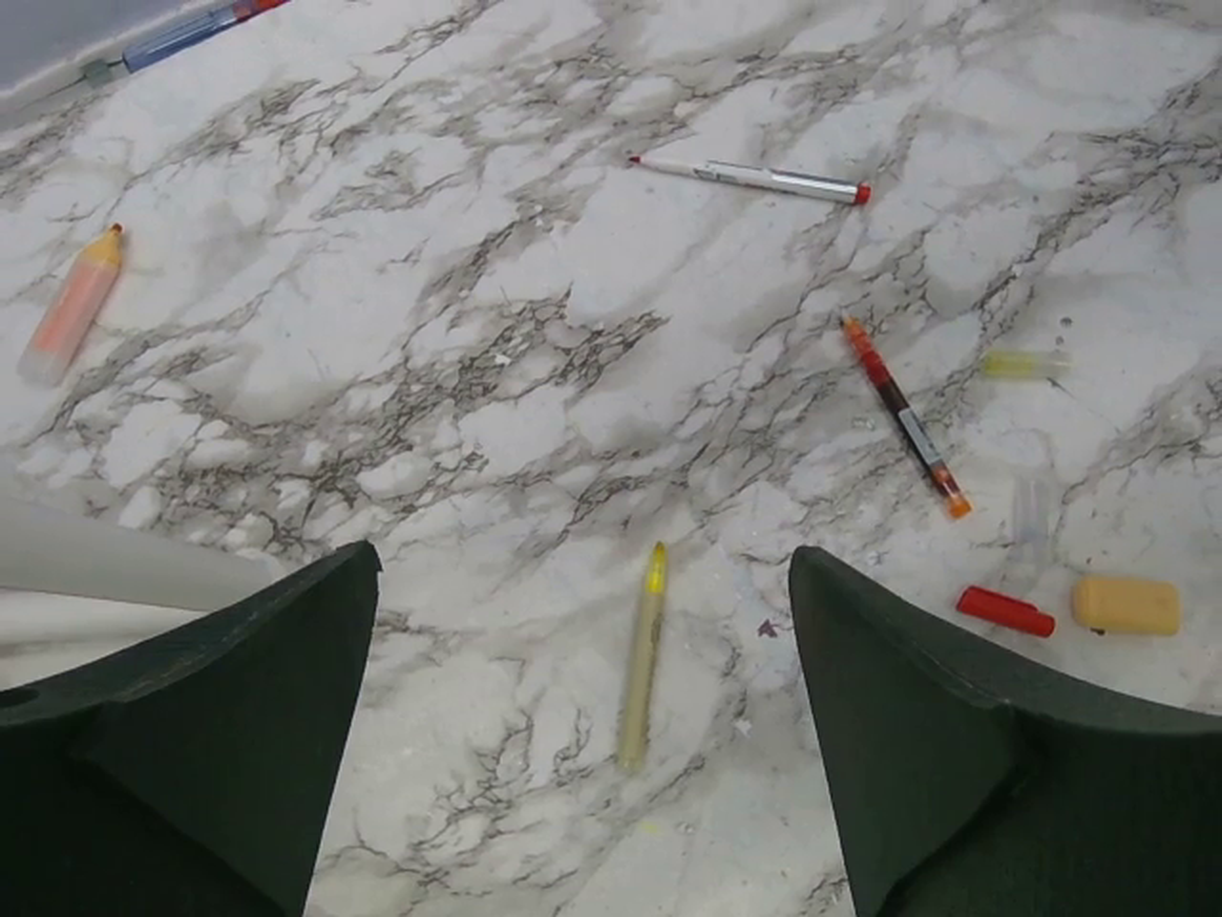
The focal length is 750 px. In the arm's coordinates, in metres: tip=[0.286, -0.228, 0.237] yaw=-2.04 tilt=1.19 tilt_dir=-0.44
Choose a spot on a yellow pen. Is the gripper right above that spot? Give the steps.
Yellow pen: at (644, 656)
Going straight down, the gripper lands at: (632, 648)
Gap right in the image ≈ 0.005 m
Gap up in the image ≈ -0.004 m
Image right, in the arm's axes = (cos(yaw), sin(yaw)) = (cos(-2.04), sin(-2.04)) = (-0.452, -0.892)
Image up, in the arm's axes = (-sin(yaw), cos(yaw)) = (0.892, -0.452)
Move = gap right × image right + gap up × image up = 0.005 × (-0.452, -0.892) + (-0.004) × (0.892, -0.452) = (-0.006, -0.003) m
New position = tip + move = (0.286, -0.228) + (-0.006, -0.003) = (0.280, -0.231) m
Length of the move = √((-0.006)² + (-0.003)²) = 0.007 m
Lined up (within 0.02 m)? 0.007 < 0.02, so yes
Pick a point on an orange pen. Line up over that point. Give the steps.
Orange pen: at (77, 302)
Going straight down, the gripper lands at: (632, 648)
Gap right in the image ≈ -0.315 m
Gap up in the image ≈ 0.192 m
Image right, in the arm's axes = (cos(yaw), sin(yaw)) = (cos(-2.04), sin(-2.04)) = (-0.452, -0.892)
Image up, in the arm's axes = (-sin(yaw), cos(yaw)) = (0.892, -0.452)
Move = gap right × image right + gap up × image up = -0.315 × (-0.452, -0.892) + 0.192 × (0.892, -0.452) = (0.314, 0.194) m
New position = tip + move = (0.286, -0.228) + (0.314, 0.194) = (0.600, -0.034) m
Length of the move = √(0.314² + 0.194²) = 0.369 m
Lined up before the move (within 0.02 m)? 0.369 ≥ 0.02, so no
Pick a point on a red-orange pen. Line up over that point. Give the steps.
Red-orange pen: at (905, 417)
Going straight down, the gripper lands at: (632, 648)
Gap right in the image ≈ 0.137 m
Gap up in the image ≈ 0.110 m
Image right, in the arm's axes = (cos(yaw), sin(yaw)) = (cos(-2.04), sin(-2.04)) = (-0.452, -0.892)
Image up, in the arm's axes = (-sin(yaw), cos(yaw)) = (0.892, -0.452)
Move = gap right × image right + gap up × image up = 0.137 × (-0.452, -0.892) + 0.110 × (0.892, -0.452) = (0.036, -0.172) m
New position = tip + move = (0.286, -0.228) + (0.036, -0.172) = (0.322, -0.400) m
Length of the move = √(0.036² + (-0.172)²) = 0.176 m
Lined up before the move (within 0.02 m)? 0.176 ≥ 0.02, so no
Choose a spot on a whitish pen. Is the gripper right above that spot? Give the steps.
Whitish pen: at (749, 178)
Going straight down, the gripper lands at: (632, 648)
Gap right in the image ≈ 0.067 m
Gap up in the image ≈ 0.252 m
Image right, in the arm's axes = (cos(yaw), sin(yaw)) = (cos(-2.04), sin(-2.04)) = (-0.452, -0.892)
Image up, in the arm's axes = (-sin(yaw), cos(yaw)) = (0.892, -0.452)
Move = gap right × image right + gap up × image up = 0.067 × (-0.452, -0.892) + 0.252 × (0.892, -0.452) = (0.195, -0.174) m
New position = tip + move = (0.286, -0.228) + (0.195, -0.174) = (0.481, -0.402) m
Length of the move = √(0.195² + (-0.174)²) = 0.261 m
Lined up (within 0.02 m)? 0.261 ≥ 0.02, so no
